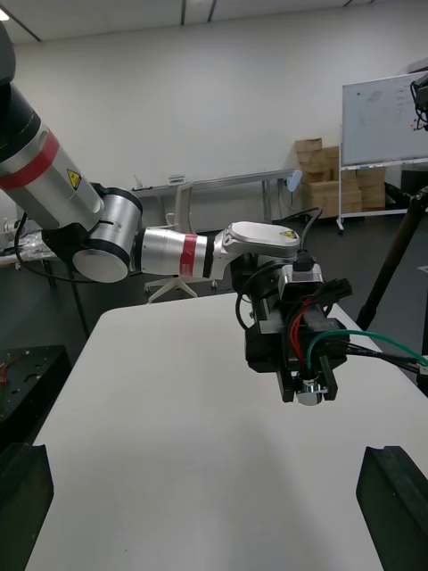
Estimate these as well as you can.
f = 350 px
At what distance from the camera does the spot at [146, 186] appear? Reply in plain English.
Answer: Measured from the camera, the spot at [146, 186] is 182.5 inches away.
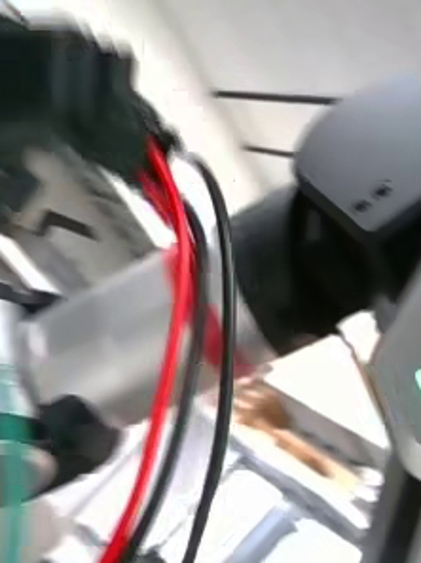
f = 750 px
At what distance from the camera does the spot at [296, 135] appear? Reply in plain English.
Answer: Measured from the camera, the spot at [296, 135] is 131.8 inches away.
